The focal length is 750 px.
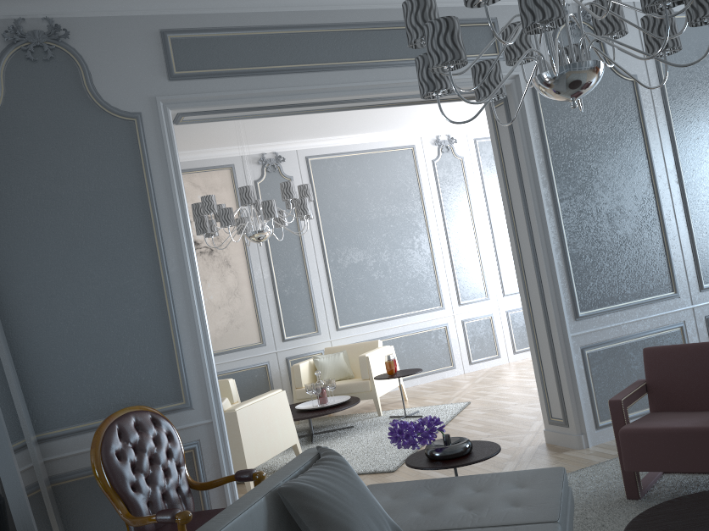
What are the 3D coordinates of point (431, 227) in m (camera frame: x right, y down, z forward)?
(0.85, -0.42, 8.29)

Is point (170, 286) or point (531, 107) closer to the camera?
point (170, 286)

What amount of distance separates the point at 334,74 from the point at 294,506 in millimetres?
2606

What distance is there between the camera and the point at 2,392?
8.06ft

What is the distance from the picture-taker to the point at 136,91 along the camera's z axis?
3.61m

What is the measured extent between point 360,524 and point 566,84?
1.49 metres

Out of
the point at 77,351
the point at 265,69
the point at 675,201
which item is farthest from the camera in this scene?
the point at 675,201

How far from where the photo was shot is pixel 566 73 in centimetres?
237

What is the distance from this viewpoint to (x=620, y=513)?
324cm

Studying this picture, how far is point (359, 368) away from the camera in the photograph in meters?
7.17

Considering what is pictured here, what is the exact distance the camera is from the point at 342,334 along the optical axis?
306 inches

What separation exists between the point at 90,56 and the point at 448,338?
18.1 ft

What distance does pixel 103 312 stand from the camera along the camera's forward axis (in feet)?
11.4

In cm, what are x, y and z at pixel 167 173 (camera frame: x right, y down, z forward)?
(-91, -45, 364)

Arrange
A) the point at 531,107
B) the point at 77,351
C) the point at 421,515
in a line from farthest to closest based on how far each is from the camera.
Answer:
the point at 531,107 > the point at 77,351 > the point at 421,515

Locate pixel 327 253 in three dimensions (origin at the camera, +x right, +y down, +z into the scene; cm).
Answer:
(-28, -12, 781)

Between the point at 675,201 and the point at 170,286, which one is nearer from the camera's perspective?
the point at 170,286

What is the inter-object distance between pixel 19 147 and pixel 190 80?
0.87m

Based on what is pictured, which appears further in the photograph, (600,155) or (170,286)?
(600,155)

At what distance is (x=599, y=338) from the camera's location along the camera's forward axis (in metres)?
4.51

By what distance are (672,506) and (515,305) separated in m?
6.08

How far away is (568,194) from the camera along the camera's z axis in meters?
4.52

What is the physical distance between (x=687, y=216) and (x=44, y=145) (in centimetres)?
384
